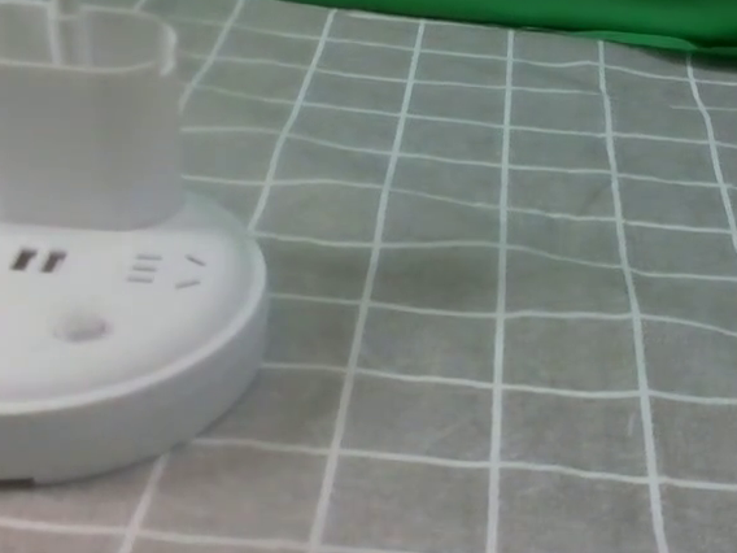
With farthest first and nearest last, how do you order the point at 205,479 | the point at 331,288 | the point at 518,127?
1. the point at 518,127
2. the point at 331,288
3. the point at 205,479

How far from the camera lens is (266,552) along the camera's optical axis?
0.317m

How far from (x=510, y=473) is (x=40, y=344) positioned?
138 millimetres

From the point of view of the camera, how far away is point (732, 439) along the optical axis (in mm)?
364

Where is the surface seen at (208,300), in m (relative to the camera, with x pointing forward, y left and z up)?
(0.363, 0.048, -0.007)

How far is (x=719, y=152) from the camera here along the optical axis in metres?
0.532

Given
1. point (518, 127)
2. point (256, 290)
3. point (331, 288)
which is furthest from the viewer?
point (518, 127)

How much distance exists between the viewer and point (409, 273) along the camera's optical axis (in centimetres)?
43.1

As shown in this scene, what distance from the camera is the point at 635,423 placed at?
1.210 ft

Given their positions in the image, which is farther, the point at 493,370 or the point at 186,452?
the point at 493,370

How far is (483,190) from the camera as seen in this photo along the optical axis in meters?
0.488

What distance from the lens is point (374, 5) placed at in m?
0.648

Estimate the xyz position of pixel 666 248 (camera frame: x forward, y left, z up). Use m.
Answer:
(0.459, -0.118, 0.011)

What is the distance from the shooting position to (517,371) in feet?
1.270

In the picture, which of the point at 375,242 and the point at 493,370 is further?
the point at 375,242

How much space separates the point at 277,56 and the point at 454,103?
0.307ft

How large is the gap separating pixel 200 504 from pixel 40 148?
124 millimetres

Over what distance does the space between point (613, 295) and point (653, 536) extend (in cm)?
12.2

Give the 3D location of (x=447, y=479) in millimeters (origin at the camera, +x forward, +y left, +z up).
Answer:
(344, -23, -60)

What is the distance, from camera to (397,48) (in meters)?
0.604

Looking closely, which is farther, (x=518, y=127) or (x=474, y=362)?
(x=518, y=127)

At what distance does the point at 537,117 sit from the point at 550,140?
24mm

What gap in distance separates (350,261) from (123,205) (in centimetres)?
8.6
